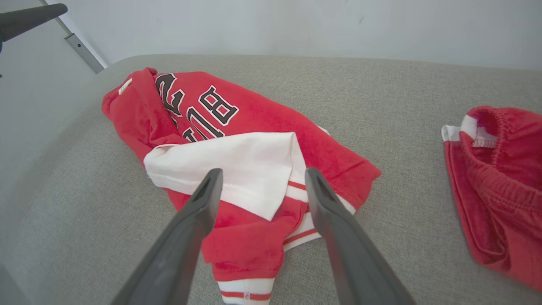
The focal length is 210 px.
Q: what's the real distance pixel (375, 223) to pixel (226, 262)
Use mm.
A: about 116 millimetres
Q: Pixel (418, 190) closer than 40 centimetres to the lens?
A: yes
